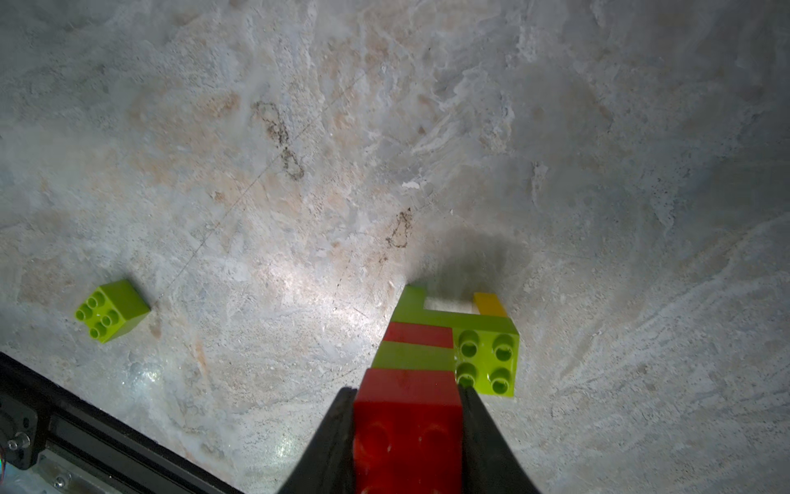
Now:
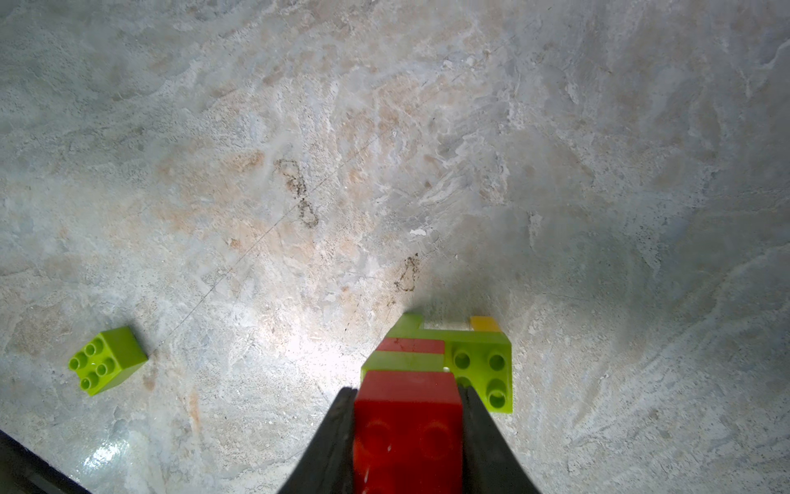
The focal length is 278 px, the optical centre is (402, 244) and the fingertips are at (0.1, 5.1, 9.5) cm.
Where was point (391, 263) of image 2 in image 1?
[382, 218]
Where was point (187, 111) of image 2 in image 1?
[148, 44]
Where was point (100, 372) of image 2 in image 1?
[105, 323]
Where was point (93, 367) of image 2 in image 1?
[98, 318]
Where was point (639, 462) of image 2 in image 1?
[621, 410]
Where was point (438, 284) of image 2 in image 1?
[432, 241]
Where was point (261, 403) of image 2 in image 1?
[261, 351]
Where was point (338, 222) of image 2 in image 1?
[324, 174]
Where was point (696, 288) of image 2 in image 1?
[709, 247]
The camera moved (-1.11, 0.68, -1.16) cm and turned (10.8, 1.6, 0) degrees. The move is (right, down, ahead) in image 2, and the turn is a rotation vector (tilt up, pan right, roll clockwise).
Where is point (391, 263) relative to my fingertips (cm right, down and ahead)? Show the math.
Match in image 1: (382, 218)
Lens distortion: small
With the camera's turn undone = (382, 218) rotated by (-10.8, -1.6, 0) degrees = (374, 271)
Shift in x = 374 - 391 = -17 px
Pixels from centre = 374 - 402 = -28 px
Depth = (focal length * move right - pixels from centre * move ahead) / shift = (278 * (-1.11) - (-28) * (-1.16)) / (-17) = (-308.58 - 32.48) / (-17) = -341.06 / (-17) = 20.1 cm
Right of the camera = (x - centre x) * depth / focal length = (391 - 402) * 20.1 / 278 = -0.8 cm
Down from the camera = (y - centre y) * depth / focal length = (263 - 244) * 20.1 / 278 = 1.4 cm
From the fingertips = (right, down, depth) - fingertips = (-0.8, 1.4, 20.1) - (0.1, 5.1, 9.5) = (-0.9, -3.7, 10.6) cm
Would closing now pinch that exact spot? no
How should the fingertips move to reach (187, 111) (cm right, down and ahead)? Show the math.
Match in image 1: (148, 44)
Lens distortion: small, but non-square pixels can throw off triangulation
Depth ≈ 21.7 cm
Right of the camera ≈ -17.0 cm
Down from the camera ≈ -9.7 cm
From the fingertips = (right, down, depth) - fingertips = (-17.0, -9.7, 21.7) - (0.1, 5.1, 9.5) = (-17.1, -14.8, 12.2) cm
Would closing now pinch that exact spot? no
